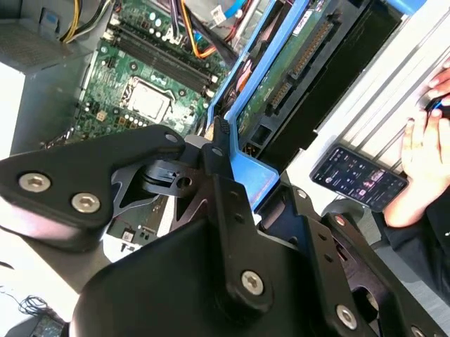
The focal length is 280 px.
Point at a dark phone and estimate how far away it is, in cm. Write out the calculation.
Position in the image: (347, 173)
Edge pixels: (349, 198), (368, 159)
Size in pixels = √((368 - 349)² + (198 - 159)²) = 43 px
Actual size ≈ 7.8 cm
Depth = focal length · actual size / size in pixels = 280 · 7.8 / 43 = 50.8 cm
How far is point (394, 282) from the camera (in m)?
0.094
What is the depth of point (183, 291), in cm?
6.1
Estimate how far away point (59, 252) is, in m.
0.063
